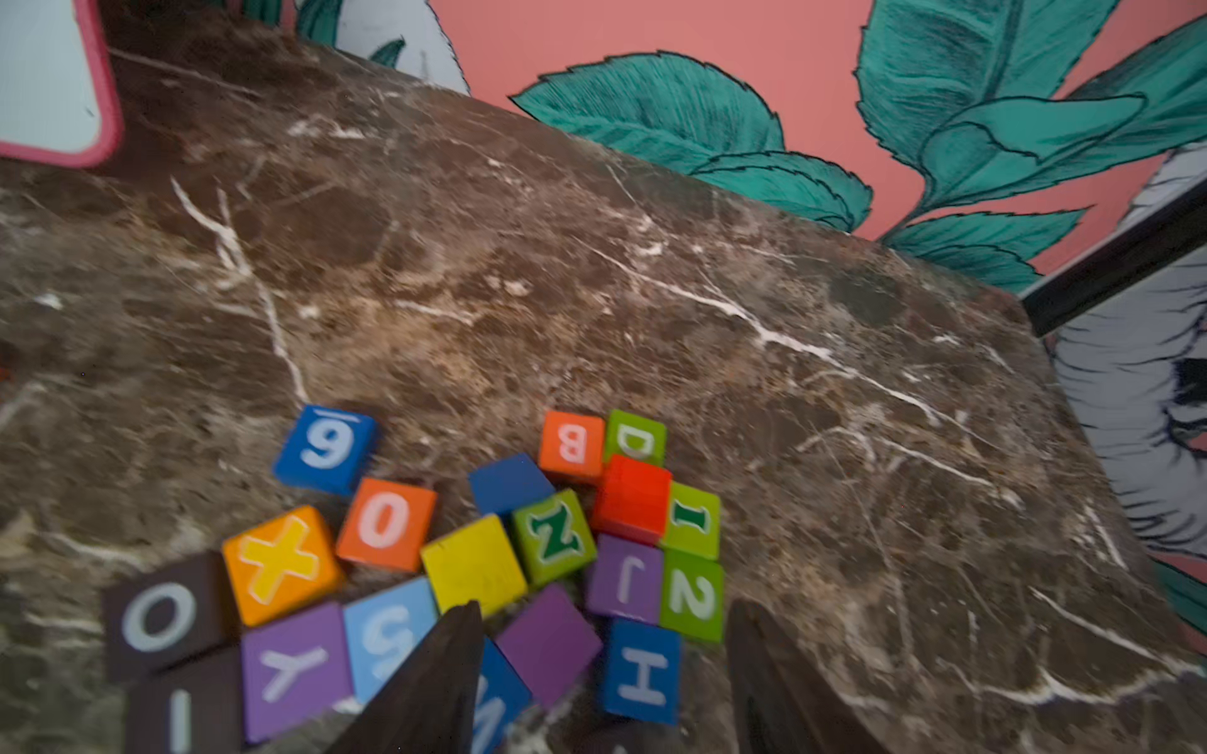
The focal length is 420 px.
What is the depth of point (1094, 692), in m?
0.23
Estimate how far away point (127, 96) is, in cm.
25.4
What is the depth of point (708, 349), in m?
0.28
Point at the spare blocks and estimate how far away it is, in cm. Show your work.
Pixel: (391, 521)
Endpoints: (349, 514), (426, 535)
Size in pixels = √((426 − 349)² + (535 − 514)²) = 80 px
Actual size ≈ 3.1 cm
Depth = focal length × actual size / size in pixels = 420 × 3.1 / 80 = 16.3 cm
